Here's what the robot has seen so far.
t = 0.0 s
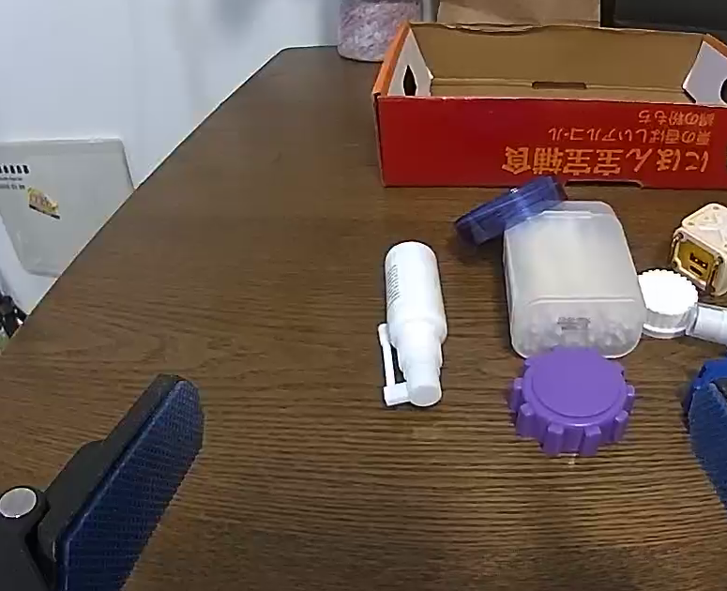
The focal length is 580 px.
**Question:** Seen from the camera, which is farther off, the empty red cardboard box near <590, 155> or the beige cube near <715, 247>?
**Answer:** The empty red cardboard box.

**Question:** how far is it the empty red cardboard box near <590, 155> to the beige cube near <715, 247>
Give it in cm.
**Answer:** 12.6 cm.

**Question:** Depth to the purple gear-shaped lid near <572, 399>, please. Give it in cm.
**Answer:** 22.7 cm.

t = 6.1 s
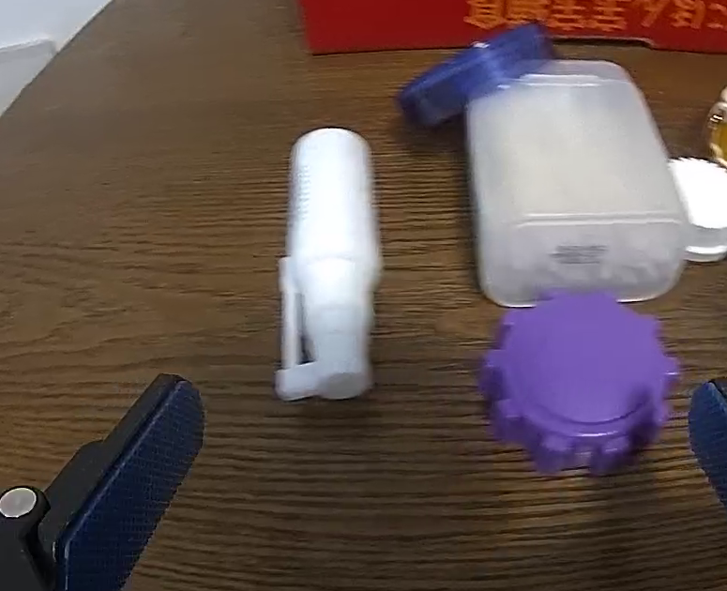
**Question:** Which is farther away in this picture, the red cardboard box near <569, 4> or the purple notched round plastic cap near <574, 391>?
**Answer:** The red cardboard box.

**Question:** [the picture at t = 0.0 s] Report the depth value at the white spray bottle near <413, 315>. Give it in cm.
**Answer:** 26.7 cm.

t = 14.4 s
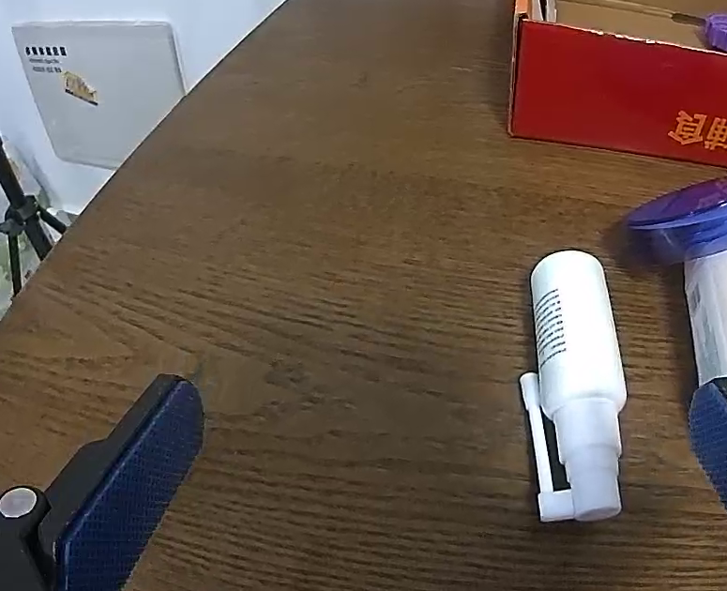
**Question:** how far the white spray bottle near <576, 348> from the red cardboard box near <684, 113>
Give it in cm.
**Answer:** 16.0 cm.

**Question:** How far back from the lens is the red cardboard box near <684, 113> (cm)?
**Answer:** 24.8 cm.

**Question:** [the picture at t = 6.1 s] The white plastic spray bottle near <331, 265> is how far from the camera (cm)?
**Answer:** 16.7 cm.

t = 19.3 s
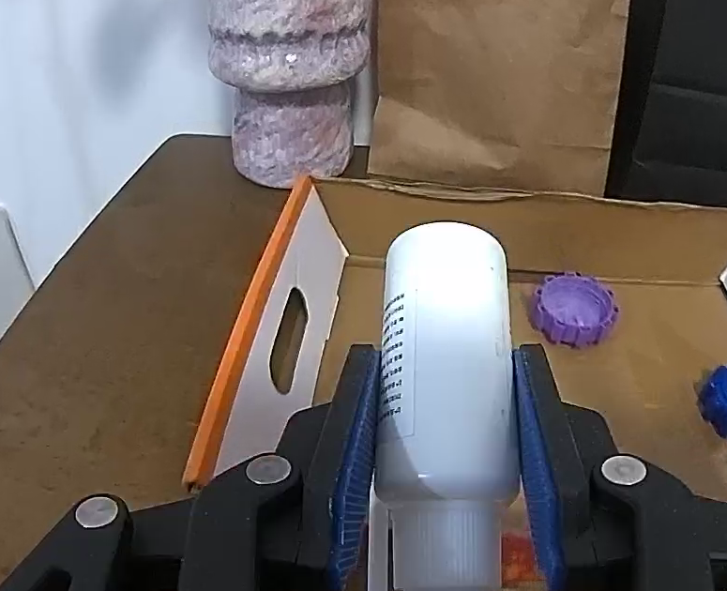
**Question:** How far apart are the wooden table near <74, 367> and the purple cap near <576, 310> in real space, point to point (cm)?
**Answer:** 31.3 cm.

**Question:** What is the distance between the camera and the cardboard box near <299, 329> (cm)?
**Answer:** 31.3 cm.

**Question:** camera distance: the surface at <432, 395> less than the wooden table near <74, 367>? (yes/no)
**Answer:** Yes.

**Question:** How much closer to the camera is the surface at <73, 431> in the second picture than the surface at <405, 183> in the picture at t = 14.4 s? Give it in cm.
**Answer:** 10.7 cm.

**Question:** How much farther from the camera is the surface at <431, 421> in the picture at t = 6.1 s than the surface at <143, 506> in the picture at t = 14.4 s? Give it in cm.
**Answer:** 7.0 cm.

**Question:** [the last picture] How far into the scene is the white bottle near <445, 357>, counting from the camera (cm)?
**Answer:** 11.0 cm.

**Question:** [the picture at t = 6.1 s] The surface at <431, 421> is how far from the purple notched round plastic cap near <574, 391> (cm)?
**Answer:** 4.1 cm.

